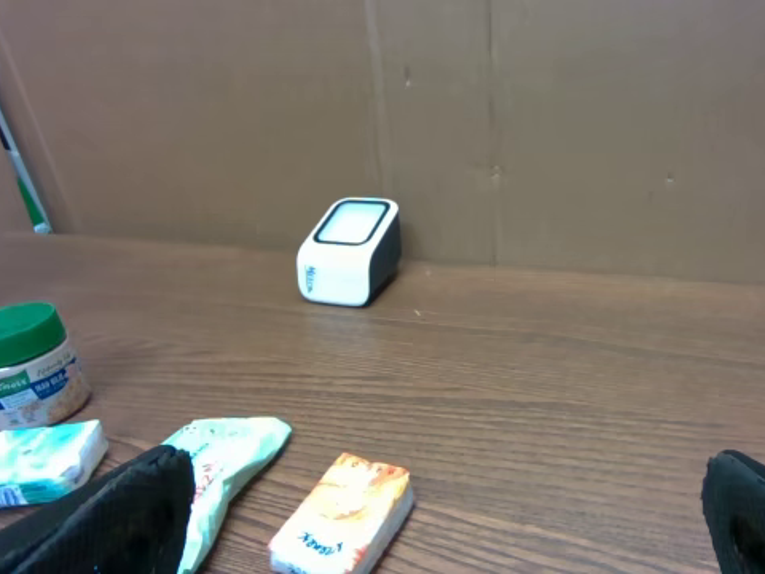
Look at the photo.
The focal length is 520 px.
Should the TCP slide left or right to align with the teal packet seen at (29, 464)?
Left
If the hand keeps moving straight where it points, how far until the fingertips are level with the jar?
~24.1 centimetres
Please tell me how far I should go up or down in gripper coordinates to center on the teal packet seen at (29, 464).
Down 17.1 centimetres
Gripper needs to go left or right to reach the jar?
Left
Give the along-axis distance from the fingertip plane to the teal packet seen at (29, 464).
~17.8 centimetres
